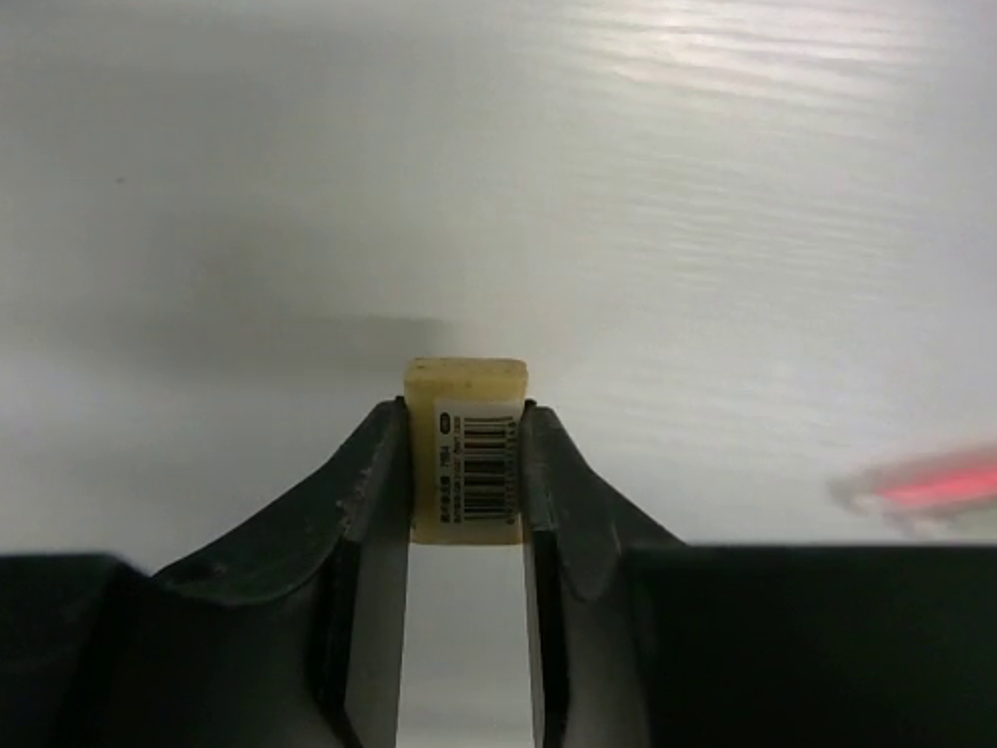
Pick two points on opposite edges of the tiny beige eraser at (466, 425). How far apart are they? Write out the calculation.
Real size ≈ 3.4 cm
Endpoints: (466, 358), (466, 543)
Size in the image = 543 − 358 = 185 px
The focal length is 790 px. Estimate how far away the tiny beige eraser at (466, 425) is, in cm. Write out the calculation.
Depth = focal length × real size / size in the image = 790 × 3.4 / 185 = 14.5 cm
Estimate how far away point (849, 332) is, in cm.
19.1
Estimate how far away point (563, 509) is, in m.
0.093
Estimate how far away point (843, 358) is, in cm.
19.3
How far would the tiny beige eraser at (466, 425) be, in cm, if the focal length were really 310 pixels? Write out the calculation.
Depth = focal length × real size / size in the image = 310 × 3.4 / 185 = 5.7 cm
